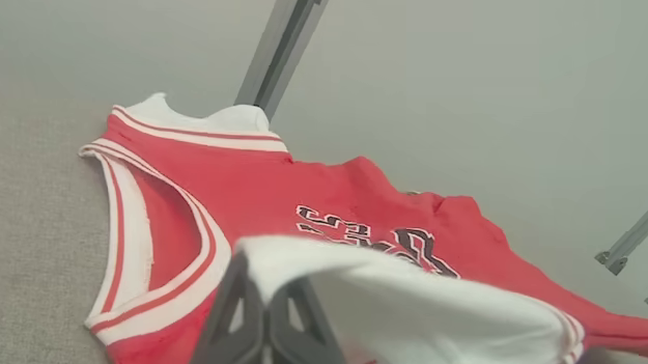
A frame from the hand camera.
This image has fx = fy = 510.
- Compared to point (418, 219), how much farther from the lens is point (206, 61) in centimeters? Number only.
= 30.1
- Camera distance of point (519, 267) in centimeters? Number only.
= 47.1
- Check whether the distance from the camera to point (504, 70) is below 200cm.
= Yes.
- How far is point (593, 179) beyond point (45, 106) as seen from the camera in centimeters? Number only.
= 75.0
